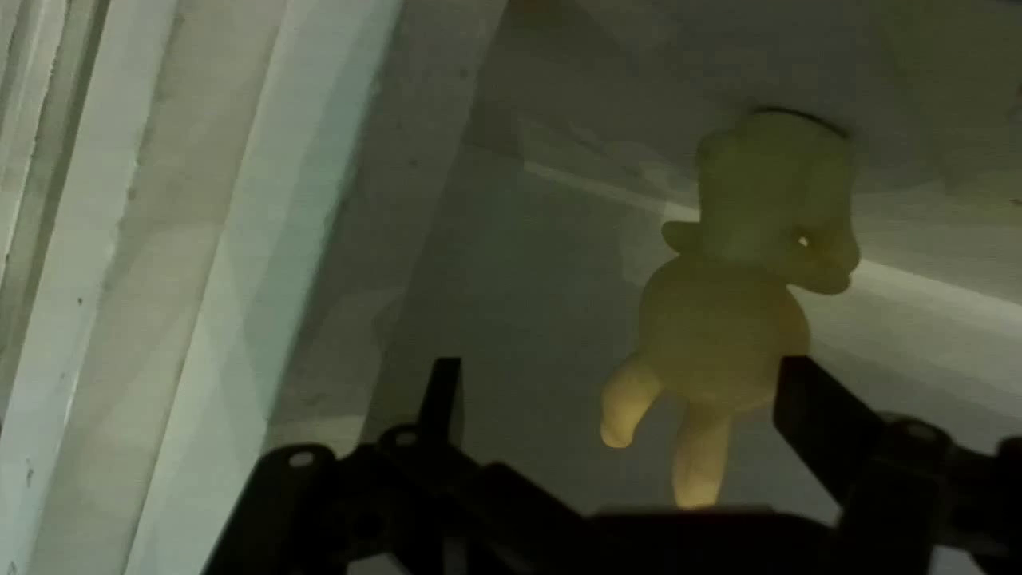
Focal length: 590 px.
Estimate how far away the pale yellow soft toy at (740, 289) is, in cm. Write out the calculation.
Physical size: about 10.1 cm
Endpoints: (681, 425), (815, 119)
Size in the image = sqrt((815 - 681)^2 + (425 - 119)^2) = 334 px
Distance from the camera = focal length * physical size / size in the image = 590 * 10.1 / 334 = 17.8 cm
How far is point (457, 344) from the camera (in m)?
0.592
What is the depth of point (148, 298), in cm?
14.5
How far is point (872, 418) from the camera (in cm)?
12.6
